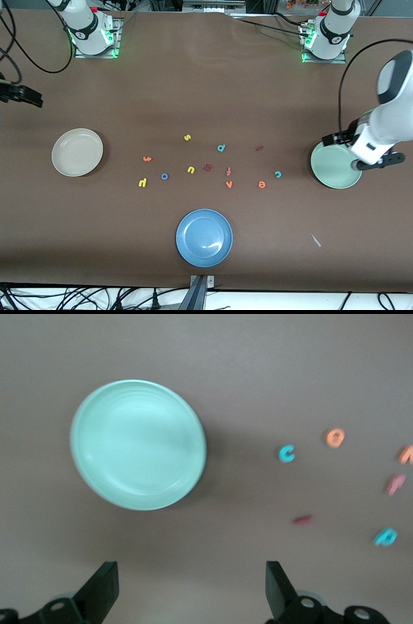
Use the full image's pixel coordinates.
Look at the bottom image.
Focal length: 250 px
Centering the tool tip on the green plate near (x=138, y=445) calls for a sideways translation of 9.8 cm left.
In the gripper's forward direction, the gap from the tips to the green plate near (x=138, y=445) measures 23.2 cm.
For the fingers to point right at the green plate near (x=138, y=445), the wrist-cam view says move up.
